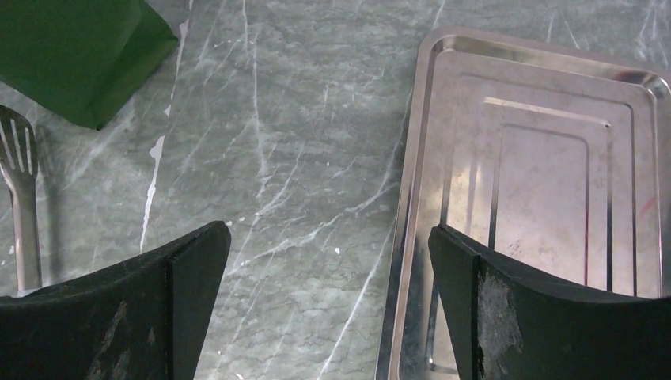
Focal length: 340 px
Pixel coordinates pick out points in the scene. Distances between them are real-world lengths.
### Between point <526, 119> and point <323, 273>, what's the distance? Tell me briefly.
Just about 0.236 m.

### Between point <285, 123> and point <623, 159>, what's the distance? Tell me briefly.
Just about 0.317 m.

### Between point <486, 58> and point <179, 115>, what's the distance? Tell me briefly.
Just about 0.293 m.

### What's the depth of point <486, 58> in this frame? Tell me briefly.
Looks like 0.332 m.

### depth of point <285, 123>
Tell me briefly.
Roughly 0.308 m.

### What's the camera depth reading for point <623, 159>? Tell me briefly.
0.319 m from the camera.

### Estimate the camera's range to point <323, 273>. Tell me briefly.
Roughly 0.284 m.

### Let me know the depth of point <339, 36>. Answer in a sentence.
It's 0.329 m away.

